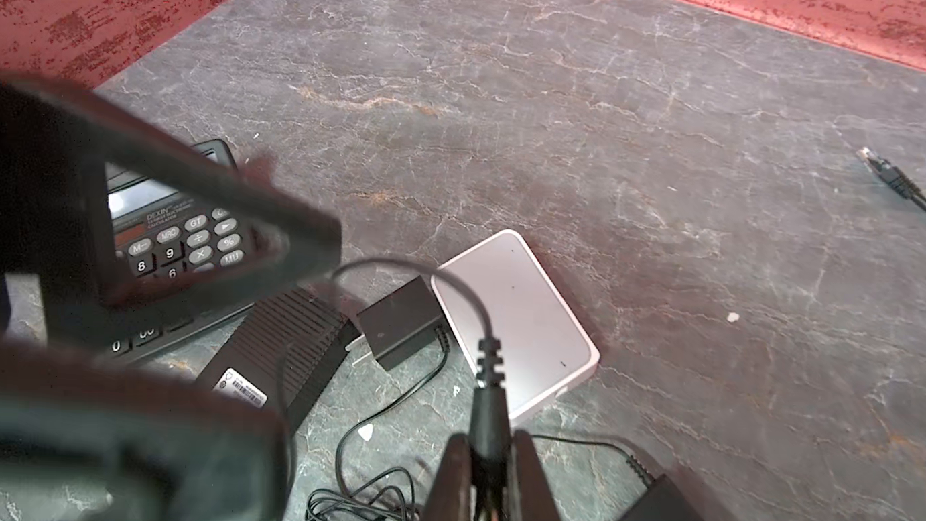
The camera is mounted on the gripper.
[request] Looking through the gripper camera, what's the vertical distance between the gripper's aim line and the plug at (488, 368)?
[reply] Up 0.9 centimeters.
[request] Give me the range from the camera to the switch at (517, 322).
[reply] 28.2 centimeters.
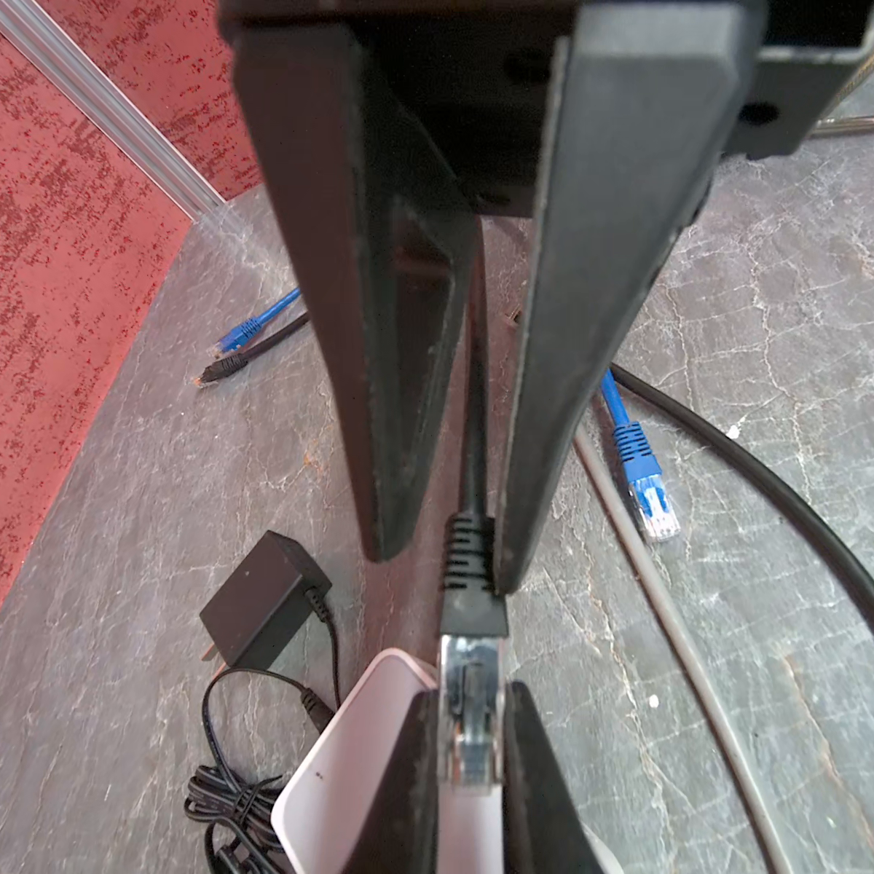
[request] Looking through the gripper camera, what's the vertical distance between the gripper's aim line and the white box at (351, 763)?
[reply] Down 8.5 centimeters.
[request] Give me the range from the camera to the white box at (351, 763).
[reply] 17.1 centimeters.
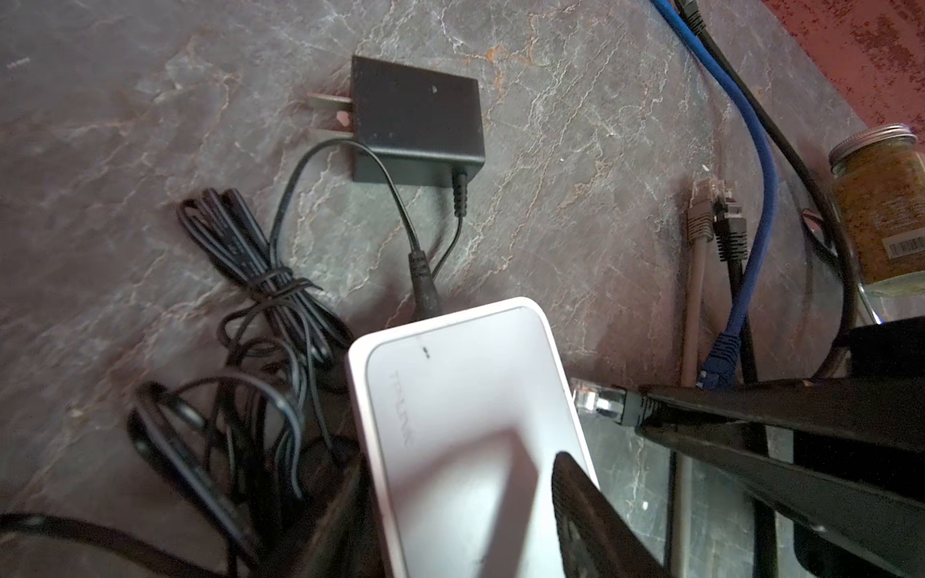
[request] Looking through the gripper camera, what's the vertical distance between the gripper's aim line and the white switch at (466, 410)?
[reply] Up 1.2 centimeters.
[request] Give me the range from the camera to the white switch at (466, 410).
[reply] 9.8 centimeters.
